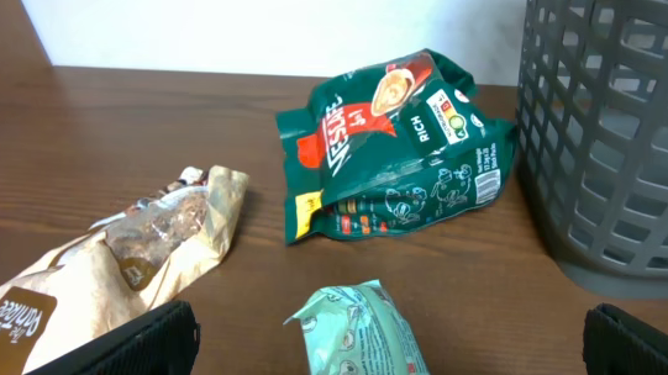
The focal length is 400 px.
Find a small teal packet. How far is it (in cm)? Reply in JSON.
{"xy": [368, 369], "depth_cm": 20.1}
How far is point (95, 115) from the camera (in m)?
0.500
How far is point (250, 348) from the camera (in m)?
0.257
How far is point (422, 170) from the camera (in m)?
0.308
